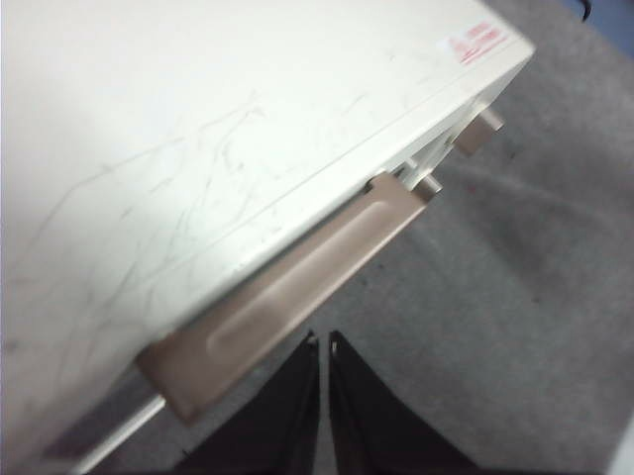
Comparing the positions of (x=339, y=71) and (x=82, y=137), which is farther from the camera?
(x=339, y=71)

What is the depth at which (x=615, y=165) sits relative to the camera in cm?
58.6

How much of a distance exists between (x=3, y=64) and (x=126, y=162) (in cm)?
6.1

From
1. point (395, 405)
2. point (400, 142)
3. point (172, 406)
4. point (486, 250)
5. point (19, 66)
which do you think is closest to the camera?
point (395, 405)

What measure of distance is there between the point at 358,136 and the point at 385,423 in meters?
0.146

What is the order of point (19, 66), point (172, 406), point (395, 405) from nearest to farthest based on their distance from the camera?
1. point (395, 405)
2. point (172, 406)
3. point (19, 66)

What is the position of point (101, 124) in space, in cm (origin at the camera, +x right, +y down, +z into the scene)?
(-8.2, -4.2, 16.7)

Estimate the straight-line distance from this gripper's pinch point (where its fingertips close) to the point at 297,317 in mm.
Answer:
47

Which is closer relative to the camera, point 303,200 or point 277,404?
point 277,404

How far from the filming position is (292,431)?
77 mm

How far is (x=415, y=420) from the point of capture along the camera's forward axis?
7.6 centimetres

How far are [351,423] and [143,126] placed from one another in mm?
140

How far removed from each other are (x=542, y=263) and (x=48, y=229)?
45.7 cm

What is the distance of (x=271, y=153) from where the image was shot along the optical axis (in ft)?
0.600

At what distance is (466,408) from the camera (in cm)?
37.6

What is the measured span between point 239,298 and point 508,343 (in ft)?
1.083

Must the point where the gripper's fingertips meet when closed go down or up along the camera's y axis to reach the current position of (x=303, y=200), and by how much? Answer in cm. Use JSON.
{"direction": "up", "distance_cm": 4.5}

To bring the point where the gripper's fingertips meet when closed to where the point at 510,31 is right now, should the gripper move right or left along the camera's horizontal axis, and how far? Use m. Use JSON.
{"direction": "right", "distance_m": 0.111}

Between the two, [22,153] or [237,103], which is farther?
[237,103]

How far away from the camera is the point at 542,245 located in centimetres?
48.5

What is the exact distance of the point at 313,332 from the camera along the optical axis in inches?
14.16

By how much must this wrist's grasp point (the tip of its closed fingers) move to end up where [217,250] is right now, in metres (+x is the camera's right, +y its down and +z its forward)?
(-0.039, -0.025, 0.035)

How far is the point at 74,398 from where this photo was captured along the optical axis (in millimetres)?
135

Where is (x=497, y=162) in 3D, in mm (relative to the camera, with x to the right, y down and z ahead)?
(202, -88, 525)

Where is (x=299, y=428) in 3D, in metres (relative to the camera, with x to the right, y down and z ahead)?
(-0.005, 0.035, 0.083)

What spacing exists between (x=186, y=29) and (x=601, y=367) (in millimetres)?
459

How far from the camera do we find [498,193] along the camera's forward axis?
502 mm
